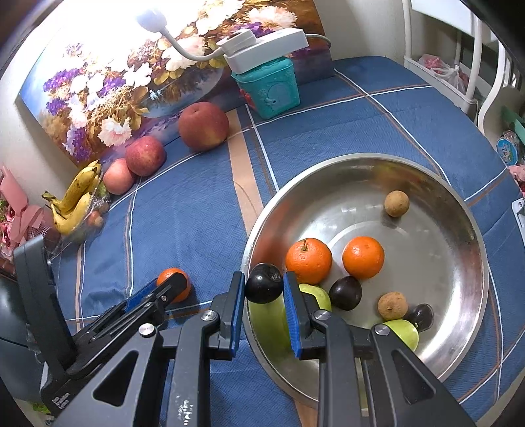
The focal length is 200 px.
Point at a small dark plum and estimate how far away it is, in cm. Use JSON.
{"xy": [265, 285], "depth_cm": 11.7}
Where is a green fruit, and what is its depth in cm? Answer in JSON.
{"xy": [321, 294], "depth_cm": 14.2}
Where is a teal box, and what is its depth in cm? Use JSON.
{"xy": [268, 88], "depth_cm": 23.5}
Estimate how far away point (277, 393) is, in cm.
14.0
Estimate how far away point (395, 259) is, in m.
0.158
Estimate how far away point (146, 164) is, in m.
0.297
